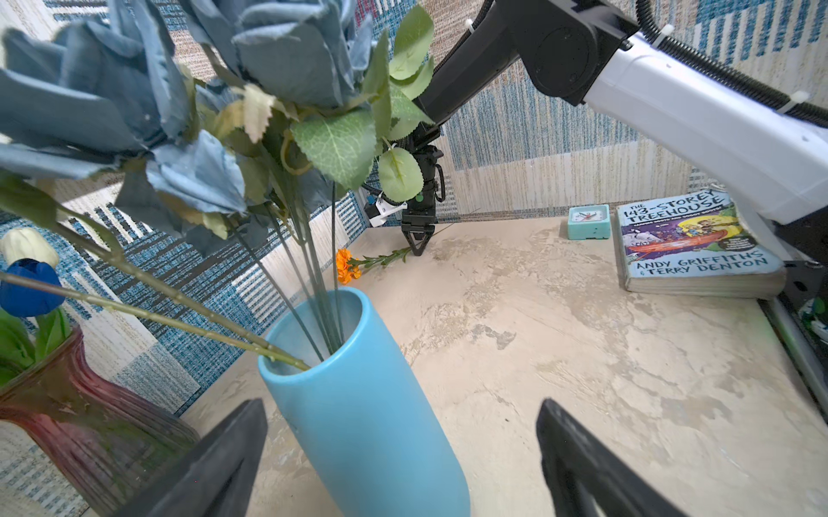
| tool tip to the light blue vase along axis (cm) | 3.9 |
| the light blue vase horizontal side vs hand | left |
